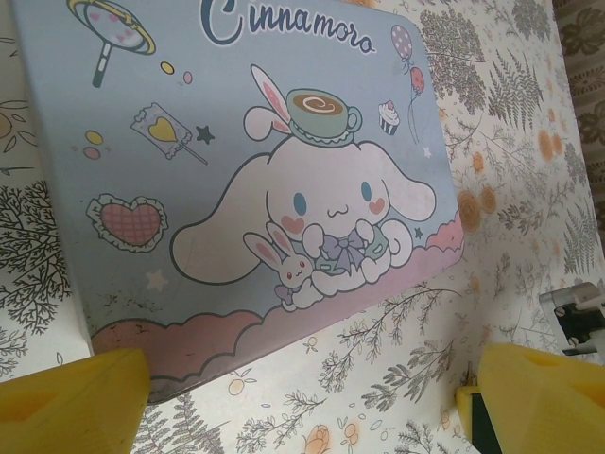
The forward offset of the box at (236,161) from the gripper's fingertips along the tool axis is 1.8 in.
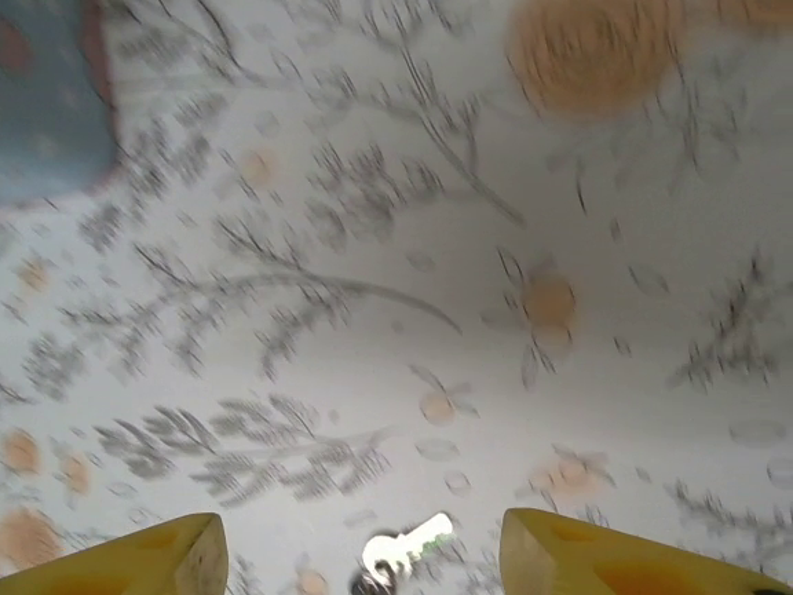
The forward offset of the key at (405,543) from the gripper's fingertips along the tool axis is 2.0 in.
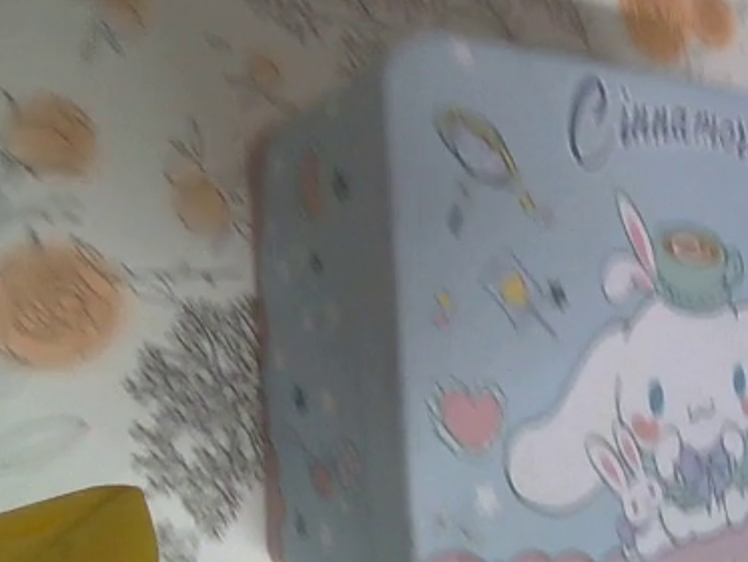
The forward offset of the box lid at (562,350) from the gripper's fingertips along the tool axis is 2.9 in.
